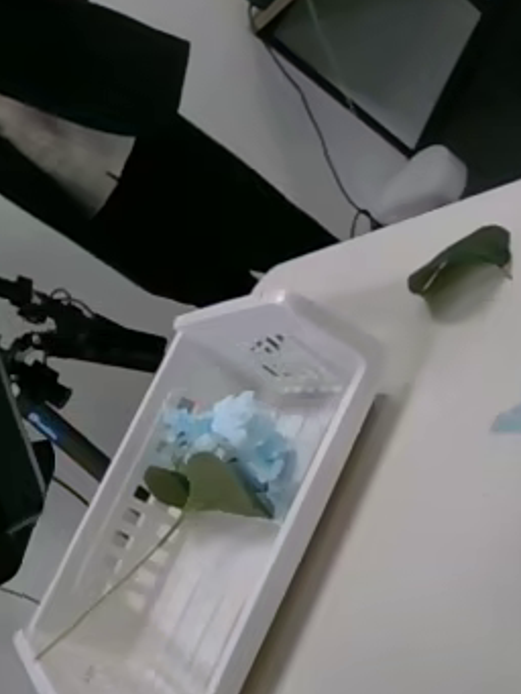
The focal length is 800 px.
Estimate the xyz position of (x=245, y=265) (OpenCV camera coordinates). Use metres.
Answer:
(-0.032, -0.174, 1.778)

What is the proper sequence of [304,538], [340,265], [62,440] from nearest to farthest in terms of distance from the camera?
[304,538]
[340,265]
[62,440]

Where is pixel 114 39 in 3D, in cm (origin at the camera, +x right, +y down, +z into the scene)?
(-24.9, -52.7, 145.5)

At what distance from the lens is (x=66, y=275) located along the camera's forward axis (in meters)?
2.398

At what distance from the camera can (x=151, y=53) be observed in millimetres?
1486

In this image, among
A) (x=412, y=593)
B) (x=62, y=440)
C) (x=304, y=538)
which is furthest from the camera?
(x=62, y=440)

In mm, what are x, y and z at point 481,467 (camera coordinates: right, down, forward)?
(143, 78, 506)

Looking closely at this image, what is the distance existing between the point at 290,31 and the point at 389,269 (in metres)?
1.993

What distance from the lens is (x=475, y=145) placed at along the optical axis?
98.00 inches

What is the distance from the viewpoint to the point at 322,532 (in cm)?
62.6

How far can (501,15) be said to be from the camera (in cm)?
274.8

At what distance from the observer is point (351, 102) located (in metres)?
2.661

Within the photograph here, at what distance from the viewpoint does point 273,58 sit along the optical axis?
2572 millimetres

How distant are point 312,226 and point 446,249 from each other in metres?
1.235

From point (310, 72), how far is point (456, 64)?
53.5cm

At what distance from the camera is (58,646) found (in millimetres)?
738

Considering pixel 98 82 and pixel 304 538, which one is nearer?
pixel 304 538

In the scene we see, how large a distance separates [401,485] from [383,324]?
0.195 m

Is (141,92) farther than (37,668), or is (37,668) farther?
(141,92)

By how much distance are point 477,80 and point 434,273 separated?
2297 millimetres

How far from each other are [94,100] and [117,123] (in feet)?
0.171

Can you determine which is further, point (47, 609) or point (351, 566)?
point (47, 609)

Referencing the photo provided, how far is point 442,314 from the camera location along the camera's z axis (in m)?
0.646
